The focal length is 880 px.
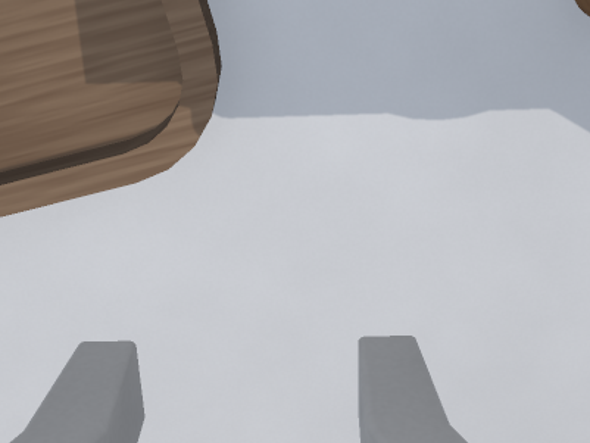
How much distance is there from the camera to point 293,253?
0.731 feet

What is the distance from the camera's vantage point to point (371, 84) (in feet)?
0.670

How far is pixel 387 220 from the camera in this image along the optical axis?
0.219m

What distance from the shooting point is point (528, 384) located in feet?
0.789

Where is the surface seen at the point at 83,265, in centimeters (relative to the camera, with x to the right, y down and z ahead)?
(-5.3, 1.1, 22.4)

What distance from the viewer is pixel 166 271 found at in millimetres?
225

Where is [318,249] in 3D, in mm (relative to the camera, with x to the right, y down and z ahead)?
(6, 7, 222)

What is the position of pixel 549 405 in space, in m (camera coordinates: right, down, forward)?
(0.071, 0.051, 0.244)

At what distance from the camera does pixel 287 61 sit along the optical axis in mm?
202

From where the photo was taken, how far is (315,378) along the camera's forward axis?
239mm

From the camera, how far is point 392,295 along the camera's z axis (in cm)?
22.8

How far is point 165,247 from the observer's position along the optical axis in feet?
0.728
